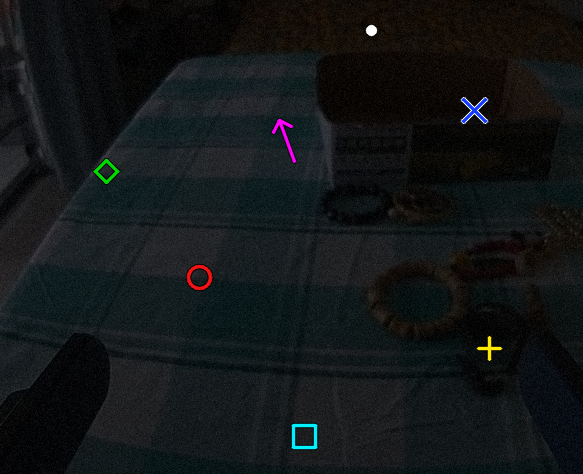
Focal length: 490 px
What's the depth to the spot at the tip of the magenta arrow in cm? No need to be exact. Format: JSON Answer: {"answer_cm": 70}
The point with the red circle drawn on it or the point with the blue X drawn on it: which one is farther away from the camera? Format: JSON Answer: {"answer": "point with the blue X drawn on it"}
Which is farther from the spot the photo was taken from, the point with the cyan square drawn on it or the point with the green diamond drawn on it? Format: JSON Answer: {"answer": "point with the green diamond drawn on it"}
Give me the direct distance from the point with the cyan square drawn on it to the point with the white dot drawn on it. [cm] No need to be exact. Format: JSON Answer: {"answer_cm": 207}
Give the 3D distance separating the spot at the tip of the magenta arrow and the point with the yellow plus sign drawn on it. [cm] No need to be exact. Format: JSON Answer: {"answer_cm": 46}
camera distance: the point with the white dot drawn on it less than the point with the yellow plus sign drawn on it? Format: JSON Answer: {"answer": false}
